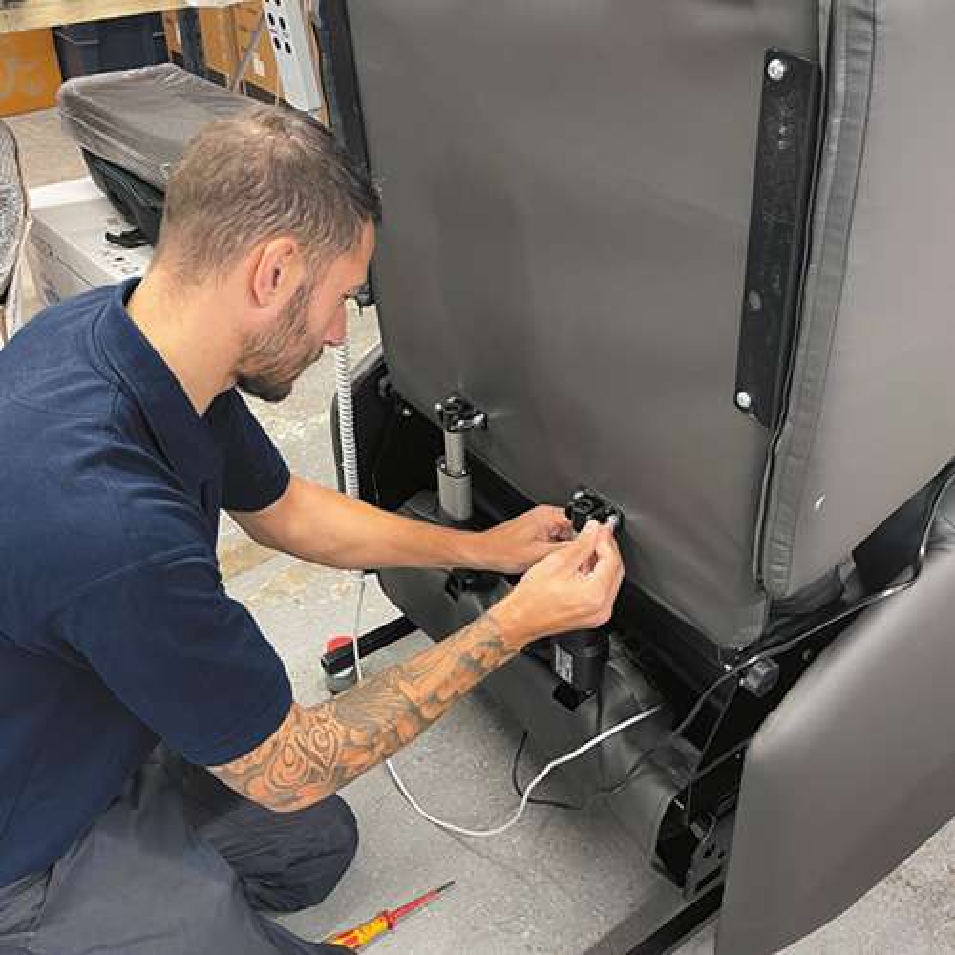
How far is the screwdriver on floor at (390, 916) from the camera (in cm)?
136.4
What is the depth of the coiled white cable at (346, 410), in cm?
143.4
